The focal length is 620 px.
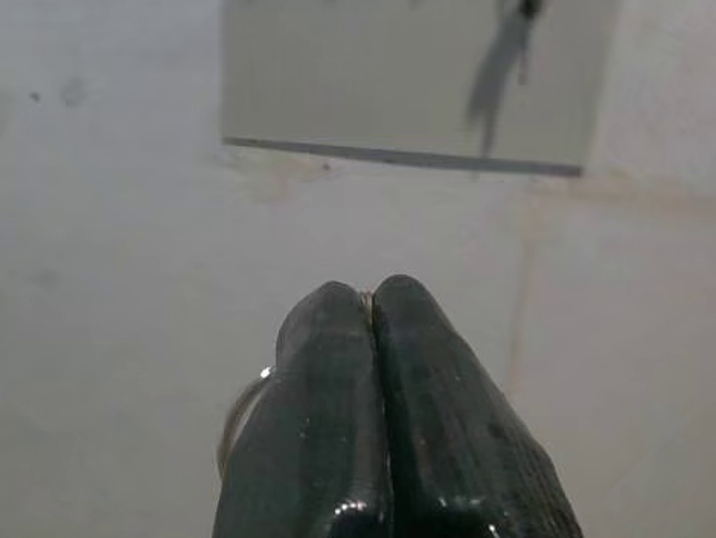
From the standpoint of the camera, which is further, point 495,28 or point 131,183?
point 131,183

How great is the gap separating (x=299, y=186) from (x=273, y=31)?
0.13 meters

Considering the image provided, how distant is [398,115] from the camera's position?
0.50 meters

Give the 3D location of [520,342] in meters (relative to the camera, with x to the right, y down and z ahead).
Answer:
(0.141, 0.064, 0.561)

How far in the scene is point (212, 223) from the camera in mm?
560

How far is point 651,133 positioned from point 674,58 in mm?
53

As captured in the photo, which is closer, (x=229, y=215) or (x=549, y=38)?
(x=549, y=38)

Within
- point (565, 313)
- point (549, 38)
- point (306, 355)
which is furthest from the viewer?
point (565, 313)

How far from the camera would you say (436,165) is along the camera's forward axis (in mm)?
514

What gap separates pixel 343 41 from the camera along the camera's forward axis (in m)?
0.49

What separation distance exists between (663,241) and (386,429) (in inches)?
20.01

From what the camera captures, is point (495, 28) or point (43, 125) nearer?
point (495, 28)

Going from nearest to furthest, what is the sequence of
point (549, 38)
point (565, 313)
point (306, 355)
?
point (306, 355) < point (549, 38) < point (565, 313)

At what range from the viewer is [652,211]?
50.9cm

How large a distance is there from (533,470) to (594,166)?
0.48 metres

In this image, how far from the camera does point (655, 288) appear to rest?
530 mm

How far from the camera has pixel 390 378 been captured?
0.241 feet

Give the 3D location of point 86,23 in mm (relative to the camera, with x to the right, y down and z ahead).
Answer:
(-231, -208, 512)

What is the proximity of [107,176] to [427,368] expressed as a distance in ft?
1.80

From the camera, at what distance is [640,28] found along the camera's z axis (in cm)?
46.3

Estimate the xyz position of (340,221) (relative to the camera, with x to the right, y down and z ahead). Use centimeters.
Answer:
(-1.7, -4.1, 54.3)

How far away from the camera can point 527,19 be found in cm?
46.5

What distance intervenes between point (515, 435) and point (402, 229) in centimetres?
47.4
